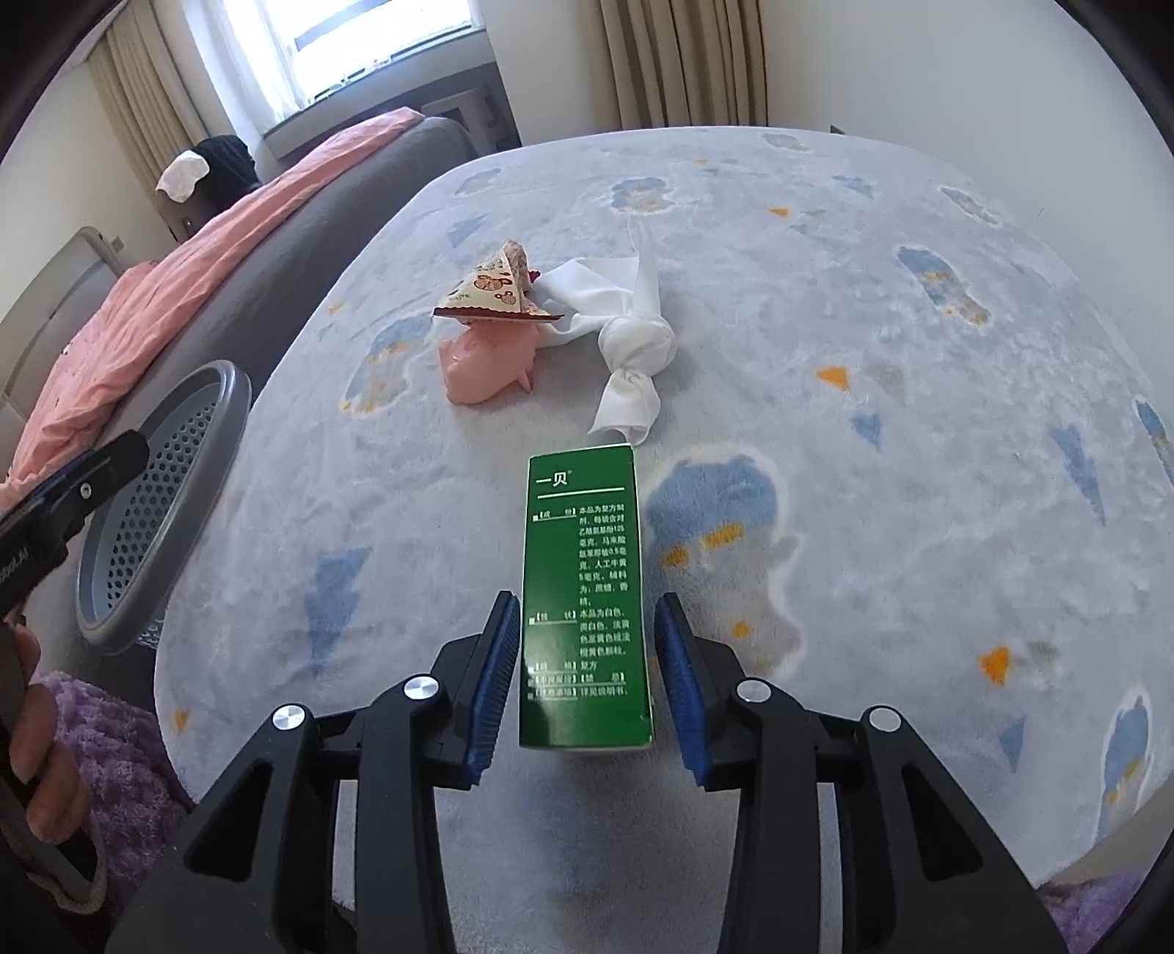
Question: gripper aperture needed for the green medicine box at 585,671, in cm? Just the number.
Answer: 2.8

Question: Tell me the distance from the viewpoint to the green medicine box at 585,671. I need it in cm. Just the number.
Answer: 9.5

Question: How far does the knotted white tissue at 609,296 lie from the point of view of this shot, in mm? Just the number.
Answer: 185

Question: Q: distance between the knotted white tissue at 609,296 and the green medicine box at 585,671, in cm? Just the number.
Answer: 15.5

